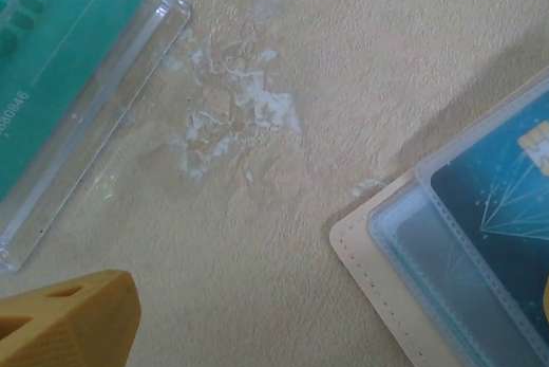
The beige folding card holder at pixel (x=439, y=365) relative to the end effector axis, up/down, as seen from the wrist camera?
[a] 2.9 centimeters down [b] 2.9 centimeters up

a

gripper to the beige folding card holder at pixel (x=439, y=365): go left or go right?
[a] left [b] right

b

